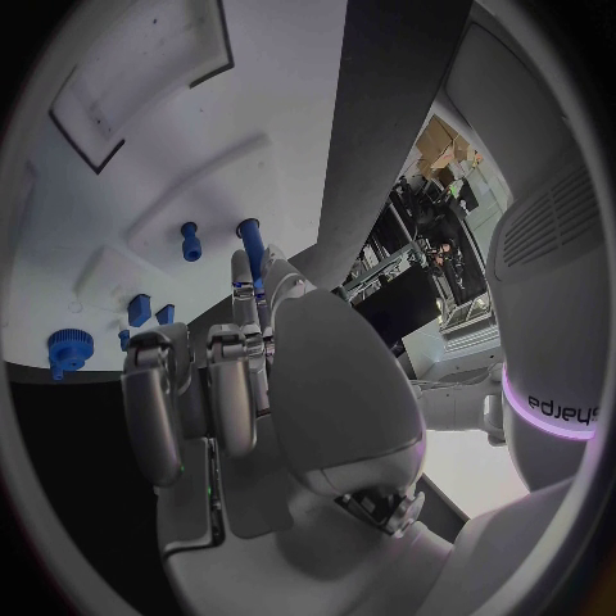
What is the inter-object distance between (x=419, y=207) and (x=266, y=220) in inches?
98.26

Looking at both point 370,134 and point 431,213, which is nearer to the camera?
point 370,134

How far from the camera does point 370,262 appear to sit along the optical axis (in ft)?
5.694

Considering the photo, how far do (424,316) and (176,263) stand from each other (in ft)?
4.529

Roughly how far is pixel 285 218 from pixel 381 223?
1.324 meters

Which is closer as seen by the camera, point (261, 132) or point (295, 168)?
point (261, 132)

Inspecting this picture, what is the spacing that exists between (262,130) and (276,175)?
35mm

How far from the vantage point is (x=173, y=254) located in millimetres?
114

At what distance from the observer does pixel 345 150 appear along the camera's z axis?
0.132 m

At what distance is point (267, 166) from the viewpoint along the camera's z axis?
10.5 centimetres

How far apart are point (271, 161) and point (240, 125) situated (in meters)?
0.034

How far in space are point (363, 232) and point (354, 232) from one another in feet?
0.132

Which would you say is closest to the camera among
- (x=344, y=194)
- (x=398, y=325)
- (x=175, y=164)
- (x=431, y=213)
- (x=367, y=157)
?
(x=175, y=164)

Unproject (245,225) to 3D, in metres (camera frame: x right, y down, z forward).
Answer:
(-0.048, -0.055, 0.132)

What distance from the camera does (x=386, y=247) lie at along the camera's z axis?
1295mm

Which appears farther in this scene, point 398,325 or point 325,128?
point 398,325

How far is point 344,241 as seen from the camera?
1.042 feet

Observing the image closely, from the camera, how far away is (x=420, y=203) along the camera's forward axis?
198.6 cm

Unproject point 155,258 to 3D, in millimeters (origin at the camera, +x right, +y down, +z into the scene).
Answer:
(-117, -31, 104)

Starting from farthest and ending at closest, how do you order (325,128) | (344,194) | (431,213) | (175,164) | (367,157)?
(431,213) → (344,194) → (367,157) → (325,128) → (175,164)

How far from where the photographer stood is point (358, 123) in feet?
0.361

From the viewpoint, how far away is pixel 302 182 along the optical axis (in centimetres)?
13.8

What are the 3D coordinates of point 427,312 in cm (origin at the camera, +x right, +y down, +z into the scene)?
(90.4, 2.9, 105.7)
